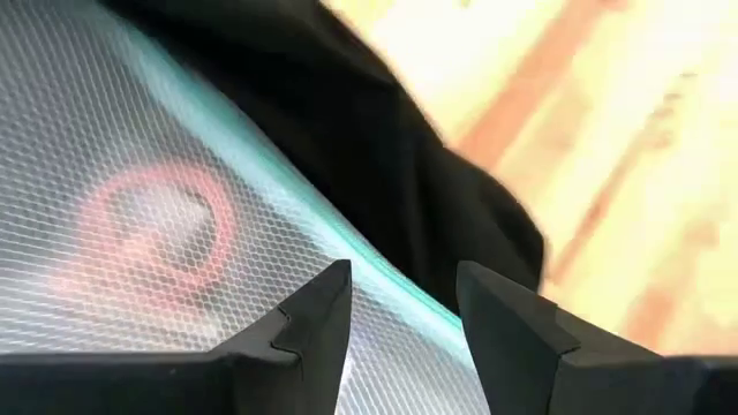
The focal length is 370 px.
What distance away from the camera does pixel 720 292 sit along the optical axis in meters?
0.290

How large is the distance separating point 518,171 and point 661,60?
0.562 feet

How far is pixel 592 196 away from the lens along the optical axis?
11.05 inches

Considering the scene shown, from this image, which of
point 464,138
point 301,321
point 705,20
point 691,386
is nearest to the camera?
point 691,386

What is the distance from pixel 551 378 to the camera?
61 mm

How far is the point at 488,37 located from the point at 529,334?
27.2 cm

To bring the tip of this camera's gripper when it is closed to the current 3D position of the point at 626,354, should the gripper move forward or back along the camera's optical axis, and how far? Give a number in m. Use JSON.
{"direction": "back", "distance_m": 0.052}

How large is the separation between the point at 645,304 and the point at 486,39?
233 millimetres

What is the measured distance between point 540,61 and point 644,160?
114mm

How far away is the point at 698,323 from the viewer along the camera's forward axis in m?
0.282

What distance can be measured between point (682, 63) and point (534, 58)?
0.457 feet

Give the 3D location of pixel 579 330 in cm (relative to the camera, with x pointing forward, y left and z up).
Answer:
(6.5, -3.6, -2.1)

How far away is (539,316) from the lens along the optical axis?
0.071 m

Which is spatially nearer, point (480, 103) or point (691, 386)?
point (691, 386)

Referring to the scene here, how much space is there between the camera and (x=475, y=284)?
90mm

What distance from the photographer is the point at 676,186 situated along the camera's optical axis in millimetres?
296

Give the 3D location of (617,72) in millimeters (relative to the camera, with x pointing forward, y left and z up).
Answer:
(300, -200, 113)

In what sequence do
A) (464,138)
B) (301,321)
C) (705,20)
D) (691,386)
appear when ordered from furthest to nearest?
(705,20)
(464,138)
(301,321)
(691,386)

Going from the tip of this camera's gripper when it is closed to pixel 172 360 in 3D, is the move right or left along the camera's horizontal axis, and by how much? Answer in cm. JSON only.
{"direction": "left", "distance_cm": 2.8}

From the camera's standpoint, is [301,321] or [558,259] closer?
[301,321]

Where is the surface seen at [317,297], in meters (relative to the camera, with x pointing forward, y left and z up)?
(0.077, 0.011, -0.018)

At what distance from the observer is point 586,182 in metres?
0.281

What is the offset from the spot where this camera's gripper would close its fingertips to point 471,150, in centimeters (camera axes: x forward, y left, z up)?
(15.8, -6.1, 6.2)

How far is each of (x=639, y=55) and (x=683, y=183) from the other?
111 mm

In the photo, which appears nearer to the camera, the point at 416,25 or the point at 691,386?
the point at 691,386

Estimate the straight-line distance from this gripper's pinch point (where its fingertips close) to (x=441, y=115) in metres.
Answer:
0.184

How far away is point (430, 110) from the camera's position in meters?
0.267
